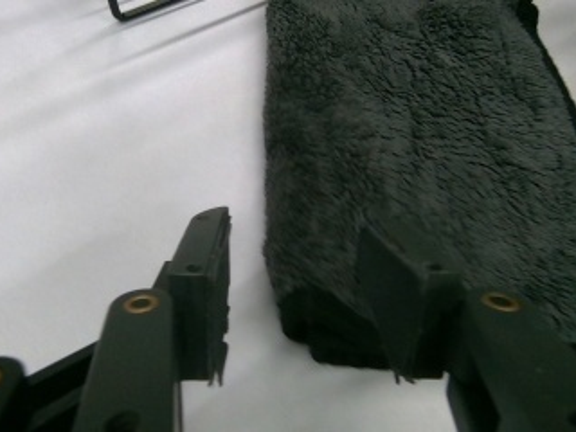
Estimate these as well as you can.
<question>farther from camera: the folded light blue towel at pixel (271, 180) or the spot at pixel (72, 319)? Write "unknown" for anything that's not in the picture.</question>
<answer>unknown</answer>
<question>Need depth of the towel at pixel (432, 135) from the camera. (in cm)
Write "unknown" for anything that's not in the picture.</question>
<answer>about 17.5 cm</answer>
